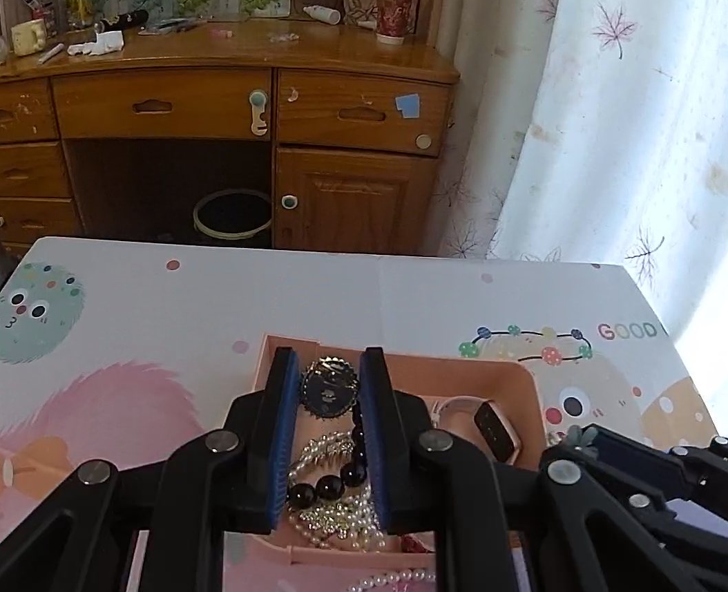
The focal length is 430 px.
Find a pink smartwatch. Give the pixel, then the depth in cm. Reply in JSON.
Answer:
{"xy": [493, 427], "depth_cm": 26.2}

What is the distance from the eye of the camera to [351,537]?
0.205 m

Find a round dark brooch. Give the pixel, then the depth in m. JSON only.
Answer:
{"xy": [329, 388], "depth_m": 0.127}

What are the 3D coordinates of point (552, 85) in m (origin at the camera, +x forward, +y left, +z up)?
(0.420, -0.227, 0.238)

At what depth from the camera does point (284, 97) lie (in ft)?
2.330

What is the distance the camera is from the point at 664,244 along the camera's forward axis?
370mm

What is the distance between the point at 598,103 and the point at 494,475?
1.610 ft

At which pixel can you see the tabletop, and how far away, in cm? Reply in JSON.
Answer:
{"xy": [177, 307], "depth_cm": 32.2}

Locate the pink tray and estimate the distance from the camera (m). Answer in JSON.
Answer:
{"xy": [523, 388], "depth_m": 0.264}

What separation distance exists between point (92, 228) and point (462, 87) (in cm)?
93.3

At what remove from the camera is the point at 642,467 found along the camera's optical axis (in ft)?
0.421

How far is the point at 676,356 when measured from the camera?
34.5 cm

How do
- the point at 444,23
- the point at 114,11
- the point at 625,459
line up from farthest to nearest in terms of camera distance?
the point at 114,11
the point at 444,23
the point at 625,459

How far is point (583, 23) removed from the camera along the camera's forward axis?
355 mm

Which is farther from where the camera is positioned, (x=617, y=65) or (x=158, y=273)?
(x=617, y=65)

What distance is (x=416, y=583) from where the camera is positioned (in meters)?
0.202

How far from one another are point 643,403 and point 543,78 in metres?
0.374

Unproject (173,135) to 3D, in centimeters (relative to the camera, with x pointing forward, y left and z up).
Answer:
(74.0, 37.9, 31.2)

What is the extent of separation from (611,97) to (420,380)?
1.309 feet

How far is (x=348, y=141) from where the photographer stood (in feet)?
2.569
